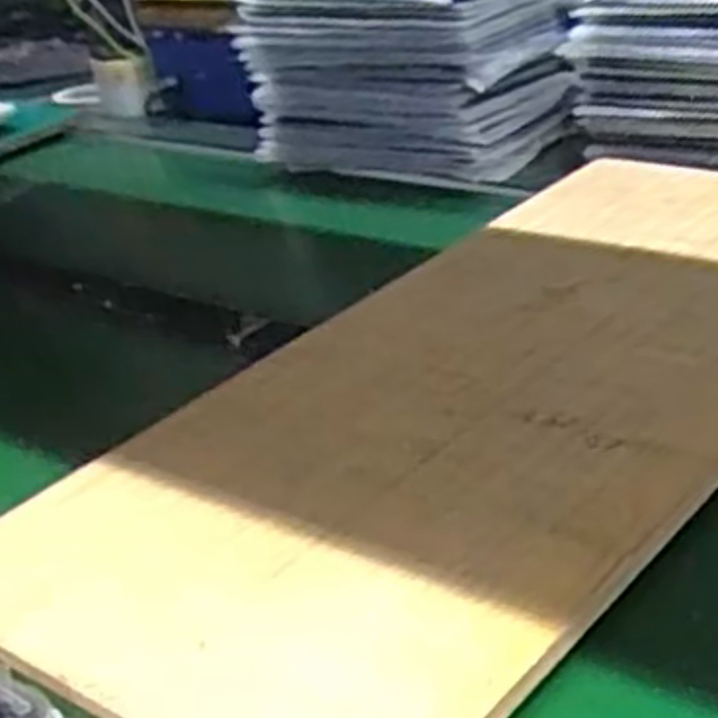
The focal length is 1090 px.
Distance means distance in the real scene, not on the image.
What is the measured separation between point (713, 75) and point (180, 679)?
2.331 feet

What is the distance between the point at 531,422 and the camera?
0.649 meters

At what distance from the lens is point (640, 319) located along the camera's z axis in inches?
29.19

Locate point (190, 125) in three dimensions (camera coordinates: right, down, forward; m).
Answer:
(-0.197, -0.276, 1.444)

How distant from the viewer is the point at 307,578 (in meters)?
0.560

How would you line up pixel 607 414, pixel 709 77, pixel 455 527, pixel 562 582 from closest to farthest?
pixel 562 582 < pixel 455 527 < pixel 607 414 < pixel 709 77

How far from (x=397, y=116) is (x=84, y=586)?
0.648 meters

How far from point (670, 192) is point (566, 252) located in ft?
0.506

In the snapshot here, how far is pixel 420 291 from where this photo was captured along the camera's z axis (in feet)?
2.795

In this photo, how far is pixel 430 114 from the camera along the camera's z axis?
1.085m

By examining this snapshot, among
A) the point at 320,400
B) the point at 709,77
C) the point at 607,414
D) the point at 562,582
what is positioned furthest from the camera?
the point at 709,77

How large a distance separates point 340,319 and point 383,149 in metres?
0.362

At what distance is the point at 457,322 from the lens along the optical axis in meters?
0.791

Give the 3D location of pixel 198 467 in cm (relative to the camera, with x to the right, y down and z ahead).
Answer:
(-9.5, 6.7, 67.7)

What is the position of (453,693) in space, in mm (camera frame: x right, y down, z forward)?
(40, 144, 457)

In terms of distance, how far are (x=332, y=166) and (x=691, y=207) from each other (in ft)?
1.374

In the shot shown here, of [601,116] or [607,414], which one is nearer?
[607,414]

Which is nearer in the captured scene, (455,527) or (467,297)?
(455,527)

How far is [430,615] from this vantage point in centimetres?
51.1

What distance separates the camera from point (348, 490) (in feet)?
2.013

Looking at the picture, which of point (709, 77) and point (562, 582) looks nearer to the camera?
point (562, 582)

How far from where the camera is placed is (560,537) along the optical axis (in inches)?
21.38

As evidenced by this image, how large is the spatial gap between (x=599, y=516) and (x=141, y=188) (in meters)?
0.881
